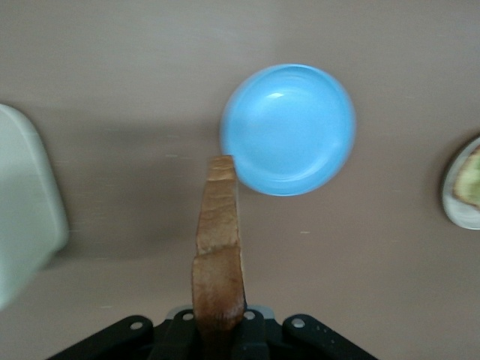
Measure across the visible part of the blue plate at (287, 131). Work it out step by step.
Real size ≈ 19.8 cm
Edges: (287, 64), (287, 195)
Size in the image = 195 - 64 = 131 px
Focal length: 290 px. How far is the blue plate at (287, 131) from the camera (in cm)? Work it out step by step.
Depth = focal length · real size / size in the image = 290 · 19.8 / 131 = 43.8 cm
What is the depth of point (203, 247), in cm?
11.7
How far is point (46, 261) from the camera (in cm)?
46.7
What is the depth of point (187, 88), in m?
0.413
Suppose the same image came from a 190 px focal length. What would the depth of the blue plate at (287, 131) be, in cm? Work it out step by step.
Depth = focal length · real size / size in the image = 190 · 19.8 / 131 = 28.7 cm
